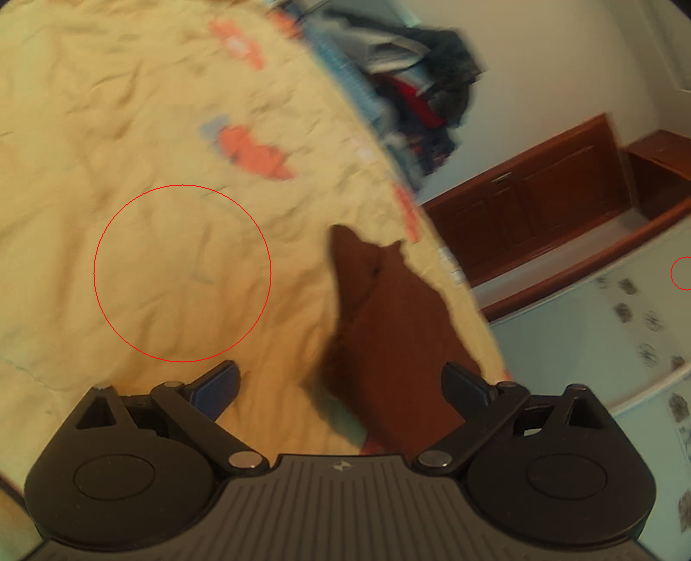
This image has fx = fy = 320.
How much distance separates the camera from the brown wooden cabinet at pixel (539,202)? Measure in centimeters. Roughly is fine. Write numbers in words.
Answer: Two hundred seventeen centimetres
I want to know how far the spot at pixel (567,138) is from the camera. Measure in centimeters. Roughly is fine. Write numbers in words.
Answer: One hundred eighty-one centimetres
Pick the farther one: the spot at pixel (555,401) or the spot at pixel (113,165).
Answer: The spot at pixel (113,165)
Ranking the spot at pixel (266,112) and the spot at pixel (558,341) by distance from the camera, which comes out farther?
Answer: The spot at pixel (558,341)
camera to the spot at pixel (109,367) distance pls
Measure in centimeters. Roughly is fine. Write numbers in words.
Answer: Ten centimetres
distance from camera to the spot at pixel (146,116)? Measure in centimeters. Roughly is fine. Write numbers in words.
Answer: Sixteen centimetres
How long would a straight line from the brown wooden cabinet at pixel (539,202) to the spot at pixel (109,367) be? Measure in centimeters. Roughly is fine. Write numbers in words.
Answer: Two hundred seventy-six centimetres
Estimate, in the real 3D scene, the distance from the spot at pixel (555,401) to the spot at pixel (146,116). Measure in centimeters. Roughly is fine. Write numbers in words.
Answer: Twenty-five centimetres
